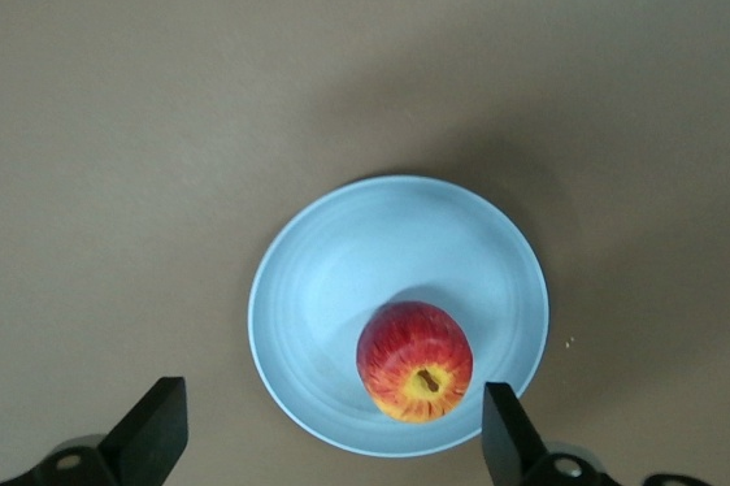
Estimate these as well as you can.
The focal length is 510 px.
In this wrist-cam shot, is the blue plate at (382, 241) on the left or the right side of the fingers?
Right
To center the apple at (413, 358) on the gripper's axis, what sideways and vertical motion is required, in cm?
3.7 cm to the right, then 3.0 cm down
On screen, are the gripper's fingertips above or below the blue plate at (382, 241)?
Below
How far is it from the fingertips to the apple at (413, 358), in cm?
Approx. 13.8 cm
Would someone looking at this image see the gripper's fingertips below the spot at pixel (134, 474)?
No
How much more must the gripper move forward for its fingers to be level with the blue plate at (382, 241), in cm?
Approx. 18.1 cm
